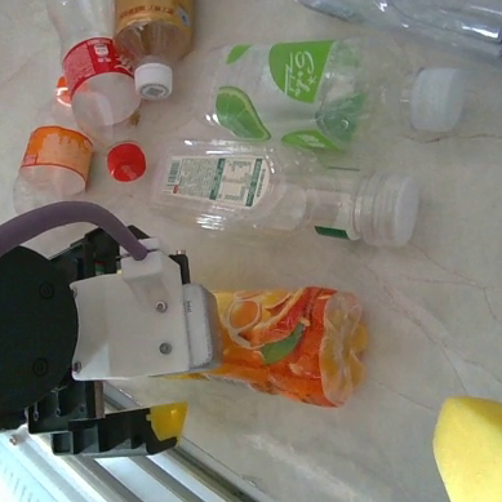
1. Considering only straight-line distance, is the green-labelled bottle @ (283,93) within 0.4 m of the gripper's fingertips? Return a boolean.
true
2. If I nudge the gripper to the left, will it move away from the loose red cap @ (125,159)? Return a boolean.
false
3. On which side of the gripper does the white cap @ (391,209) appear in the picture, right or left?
right
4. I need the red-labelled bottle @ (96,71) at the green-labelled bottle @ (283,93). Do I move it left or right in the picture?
right
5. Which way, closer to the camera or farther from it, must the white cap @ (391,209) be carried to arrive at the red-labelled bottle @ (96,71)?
farther
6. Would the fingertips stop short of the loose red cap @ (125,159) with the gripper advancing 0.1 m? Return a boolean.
true
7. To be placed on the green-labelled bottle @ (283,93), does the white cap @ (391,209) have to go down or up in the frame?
up
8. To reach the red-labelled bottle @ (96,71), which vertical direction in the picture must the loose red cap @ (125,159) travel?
up
